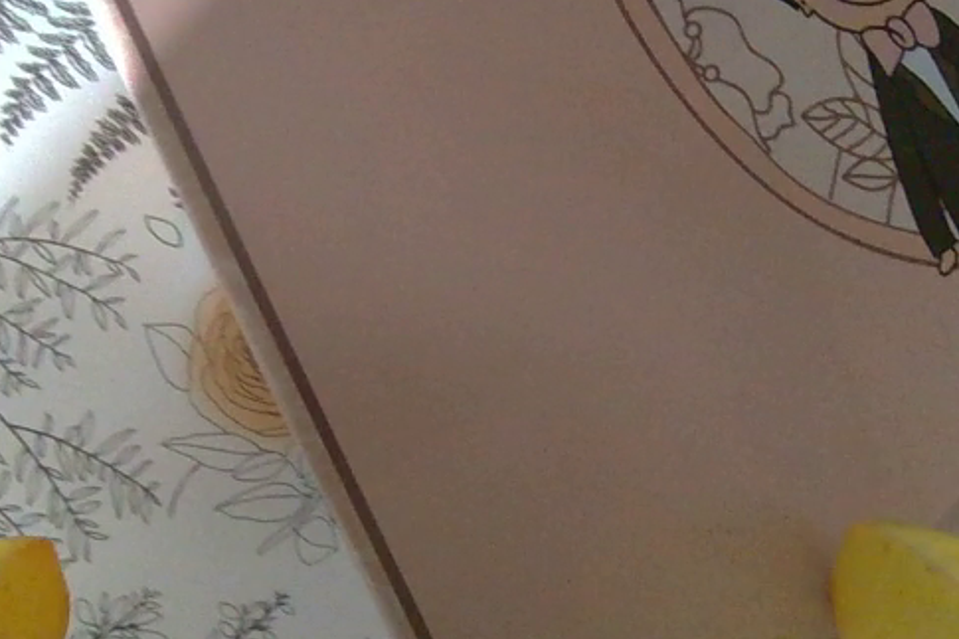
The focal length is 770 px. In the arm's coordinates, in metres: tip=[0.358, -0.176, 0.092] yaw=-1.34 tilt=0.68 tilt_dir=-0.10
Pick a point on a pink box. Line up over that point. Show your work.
Pink box: pixel (584, 406)
Where the gripper would land: (431, 560)
Error right in the image ≈ 0.021 m
Error up in the image ≈ 0.020 m
Image right, in the arm's axes = (cos(yaw), sin(yaw)) = (cos(-1.34), sin(-1.34)) = (0.229, -0.973)
Image up, in the arm's axes = (-sin(yaw), cos(yaw)) = (0.973, 0.229)
Move = error right × image right + error up × image up = 0.021 × (0.229, -0.973) + 0.020 × (0.973, 0.229) = (0.024, -0.016) m
New position = tip + move = (0.358, -0.176) + (0.024, -0.016) = (0.382, -0.192) m
Distance to move = √(0.024² + (-0.016)²) = 0.029 m
Lined up before the move (within 0.02 m)? 0.029 ≥ 0.02, so no
